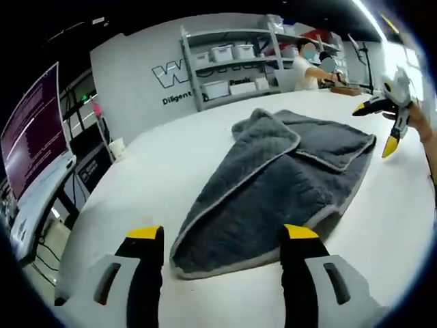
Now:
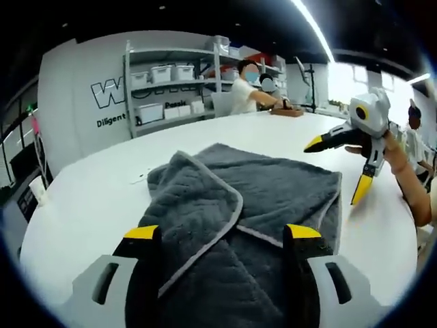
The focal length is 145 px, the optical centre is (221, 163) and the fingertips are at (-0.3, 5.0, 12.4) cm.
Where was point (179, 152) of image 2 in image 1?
[258, 109]
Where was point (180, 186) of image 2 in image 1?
[260, 127]
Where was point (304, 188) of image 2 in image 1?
[344, 139]
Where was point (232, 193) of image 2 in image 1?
[293, 133]
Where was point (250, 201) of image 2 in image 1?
[305, 141]
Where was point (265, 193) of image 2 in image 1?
[316, 138]
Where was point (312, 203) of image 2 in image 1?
[347, 146]
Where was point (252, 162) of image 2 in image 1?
[310, 122]
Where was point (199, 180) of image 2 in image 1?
[272, 124]
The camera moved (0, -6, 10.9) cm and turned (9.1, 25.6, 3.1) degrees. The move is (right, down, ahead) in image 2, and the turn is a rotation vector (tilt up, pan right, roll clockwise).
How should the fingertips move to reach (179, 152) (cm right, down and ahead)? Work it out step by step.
Match in image 1: (258, 109)
Lens distortion: too large to triangulate
Depth by eye ≈ 23.4 cm
Right of the camera ≈ -7.0 cm
Down from the camera ≈ -1.8 cm
Offset = (right, down, depth) − fingertips = (-7.0, -1.8, 23.4) − (-0.3, 5.0, 12.4) = (-6.7, -6.8, 11.0) cm
Between the fingers? no
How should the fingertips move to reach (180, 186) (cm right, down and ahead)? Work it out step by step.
Match in image 1: (260, 127)
Lens distortion: too large to triangulate
Depth by eye ≈ 19.3 cm
Right of the camera = (x − centre x) × depth ÷ focal length = (180 − 221) × 19.3 ÷ 145 = -5.5 cm
Down from the camera = (y − centre y) × depth ÷ focal length = (186 − 163) × 19.3 ÷ 145 = 3.1 cm
Offset = (right, down, depth) − fingertips = (-5.5, 3.1, 19.3) − (-0.3, 5.0, 12.4) = (-5.2, -1.9, 6.9) cm
Between the fingers? no
